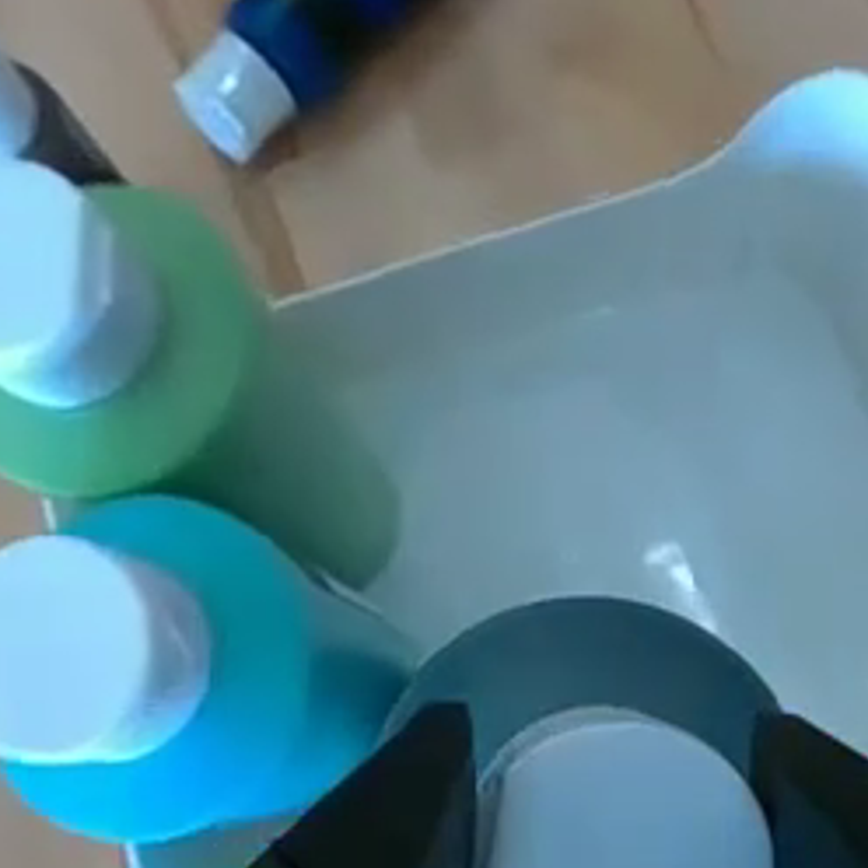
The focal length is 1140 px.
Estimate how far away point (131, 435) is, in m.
0.161
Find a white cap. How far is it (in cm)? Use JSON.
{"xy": [82, 631], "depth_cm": 13.3}
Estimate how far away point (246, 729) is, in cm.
15.7
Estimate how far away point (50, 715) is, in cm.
13.1
